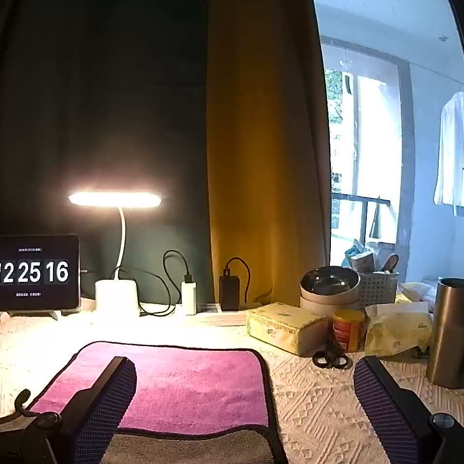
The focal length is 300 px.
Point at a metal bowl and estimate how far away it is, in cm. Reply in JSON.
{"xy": [331, 283], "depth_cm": 59.2}
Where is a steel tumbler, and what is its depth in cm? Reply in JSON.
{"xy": [460, 299], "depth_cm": 32.3}
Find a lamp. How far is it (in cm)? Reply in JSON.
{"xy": [117, 295], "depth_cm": 58.5}
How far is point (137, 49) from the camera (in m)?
0.502
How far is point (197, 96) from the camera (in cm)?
55.6
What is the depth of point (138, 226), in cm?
61.2
